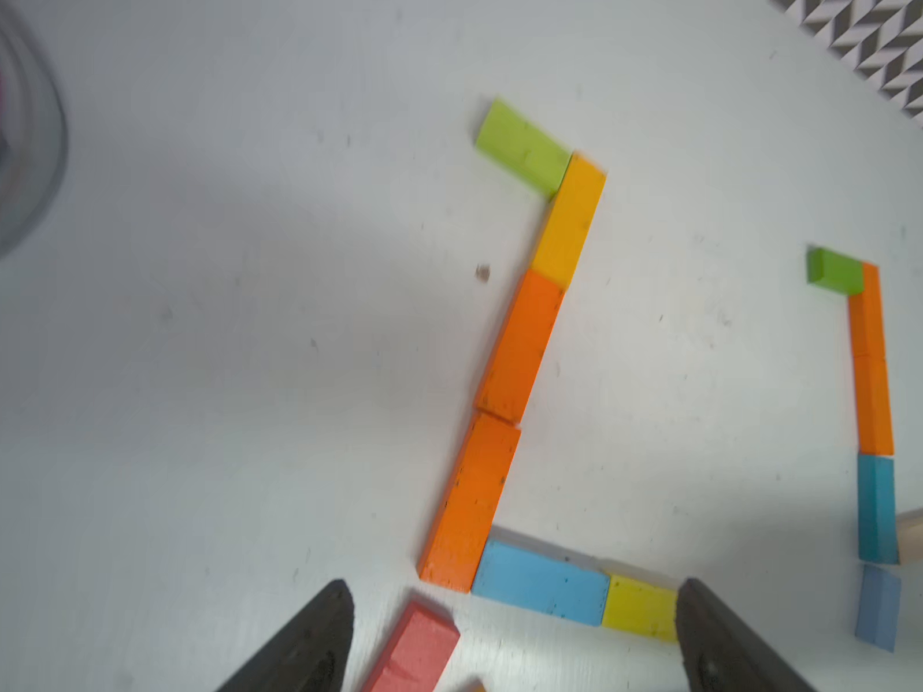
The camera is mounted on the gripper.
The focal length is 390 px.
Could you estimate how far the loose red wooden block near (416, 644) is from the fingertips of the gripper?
Roughly 14 centimetres
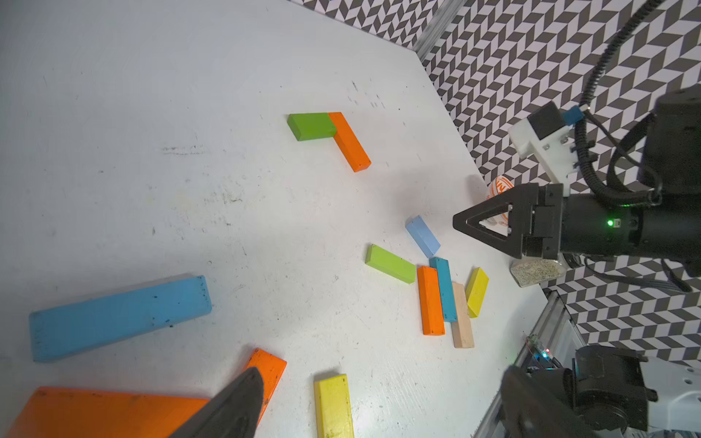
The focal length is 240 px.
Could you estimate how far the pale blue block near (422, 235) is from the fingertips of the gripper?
Roughly 31 centimetres
